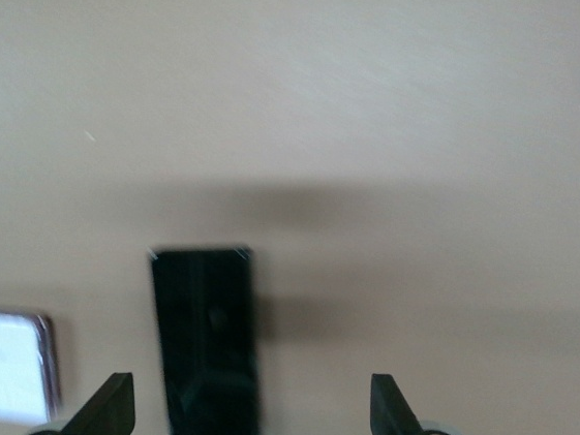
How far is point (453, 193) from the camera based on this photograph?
25.4 cm

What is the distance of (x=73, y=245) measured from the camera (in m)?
0.281

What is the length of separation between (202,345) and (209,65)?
0.608 feet

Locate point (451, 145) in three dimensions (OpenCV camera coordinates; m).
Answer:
(0.099, -0.044, 0.249)

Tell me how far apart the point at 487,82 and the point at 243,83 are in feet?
0.477

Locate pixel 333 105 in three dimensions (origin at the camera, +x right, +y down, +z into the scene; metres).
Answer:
(0.027, -0.068, 0.250)

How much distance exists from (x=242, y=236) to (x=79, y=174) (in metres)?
0.120

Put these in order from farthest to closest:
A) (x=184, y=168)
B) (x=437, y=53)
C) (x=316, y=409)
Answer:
(x=316, y=409) > (x=184, y=168) > (x=437, y=53)

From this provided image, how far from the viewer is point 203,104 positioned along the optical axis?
255 millimetres

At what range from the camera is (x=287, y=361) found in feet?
0.937

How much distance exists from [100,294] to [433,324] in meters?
0.238

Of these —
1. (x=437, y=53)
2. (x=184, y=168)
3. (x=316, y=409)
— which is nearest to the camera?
(x=437, y=53)

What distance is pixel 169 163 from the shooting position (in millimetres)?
264

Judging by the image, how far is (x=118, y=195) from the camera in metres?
0.271

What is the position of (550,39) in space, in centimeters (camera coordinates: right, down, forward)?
(14.8, -10.1, 23.4)

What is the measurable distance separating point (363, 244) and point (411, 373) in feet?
0.331

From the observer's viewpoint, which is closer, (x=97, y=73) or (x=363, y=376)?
(x=97, y=73)

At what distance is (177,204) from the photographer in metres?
0.269

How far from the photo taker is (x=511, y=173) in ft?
0.818

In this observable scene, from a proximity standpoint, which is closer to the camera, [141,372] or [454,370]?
[454,370]

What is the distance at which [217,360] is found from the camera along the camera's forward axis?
27.5 centimetres

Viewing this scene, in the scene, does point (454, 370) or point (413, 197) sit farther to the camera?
point (454, 370)

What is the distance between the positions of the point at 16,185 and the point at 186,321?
0.508 ft
